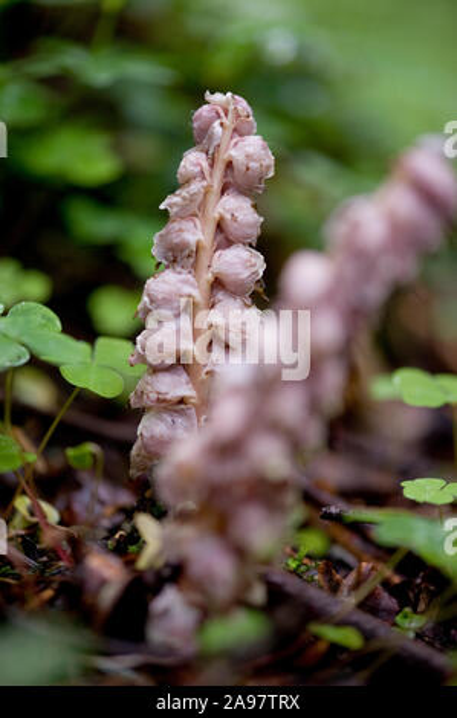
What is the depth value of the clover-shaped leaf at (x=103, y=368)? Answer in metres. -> 0.351 m
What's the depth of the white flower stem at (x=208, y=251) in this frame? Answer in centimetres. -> 30.3 cm
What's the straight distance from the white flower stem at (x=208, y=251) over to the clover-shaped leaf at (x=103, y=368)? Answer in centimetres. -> 6.6 cm
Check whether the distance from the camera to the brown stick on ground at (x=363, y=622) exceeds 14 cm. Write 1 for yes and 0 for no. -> 1
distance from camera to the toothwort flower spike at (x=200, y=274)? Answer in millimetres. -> 304 mm
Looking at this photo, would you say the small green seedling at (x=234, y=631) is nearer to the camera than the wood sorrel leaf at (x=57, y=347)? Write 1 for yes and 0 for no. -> 1
